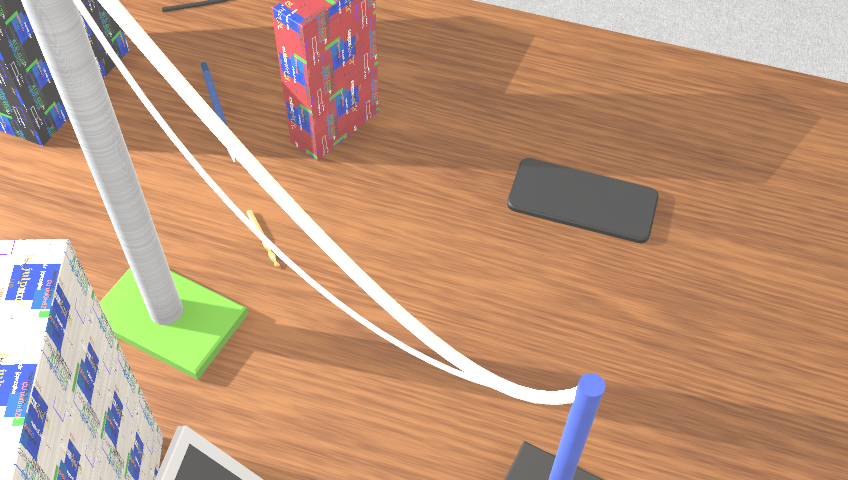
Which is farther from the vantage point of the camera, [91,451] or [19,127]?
[19,127]

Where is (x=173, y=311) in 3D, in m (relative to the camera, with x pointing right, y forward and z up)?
(-0.218, 0.834, -0.062)

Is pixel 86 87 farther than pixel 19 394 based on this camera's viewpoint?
Yes

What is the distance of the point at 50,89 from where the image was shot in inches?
37.91

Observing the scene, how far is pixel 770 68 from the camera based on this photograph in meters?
1.067

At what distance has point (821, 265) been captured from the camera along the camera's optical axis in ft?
2.986

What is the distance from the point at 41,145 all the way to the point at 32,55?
4.03 inches

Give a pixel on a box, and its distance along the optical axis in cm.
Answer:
(326,69), 89.8 cm

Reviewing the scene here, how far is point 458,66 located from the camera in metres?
1.062

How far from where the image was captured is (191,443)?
2.060 feet

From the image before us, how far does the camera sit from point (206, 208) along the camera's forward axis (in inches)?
36.98

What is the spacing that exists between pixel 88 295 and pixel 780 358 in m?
0.585

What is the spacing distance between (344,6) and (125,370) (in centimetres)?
37.9

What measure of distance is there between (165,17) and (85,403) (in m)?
0.623

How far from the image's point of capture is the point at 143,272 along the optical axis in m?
0.777

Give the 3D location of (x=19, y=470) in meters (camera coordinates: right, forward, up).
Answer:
(-0.208, 0.493, -0.118)

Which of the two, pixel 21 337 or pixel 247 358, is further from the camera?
pixel 247 358

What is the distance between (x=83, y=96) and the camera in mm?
617
